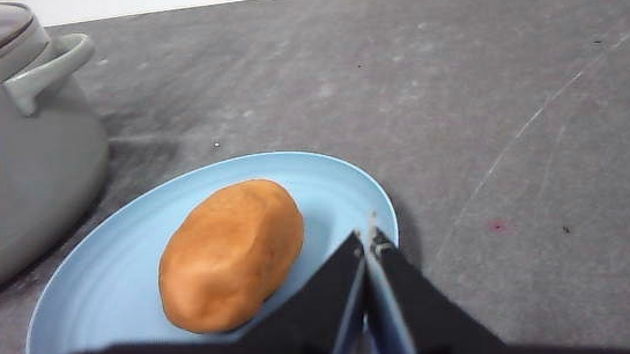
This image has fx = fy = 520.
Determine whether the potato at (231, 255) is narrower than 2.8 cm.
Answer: No.
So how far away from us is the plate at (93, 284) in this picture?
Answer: 30.9 cm.
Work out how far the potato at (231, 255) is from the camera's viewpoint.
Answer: 24.5 cm.
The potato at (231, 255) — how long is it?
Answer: 8.6 cm.
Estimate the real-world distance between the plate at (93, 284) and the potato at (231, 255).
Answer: 12.0 cm.
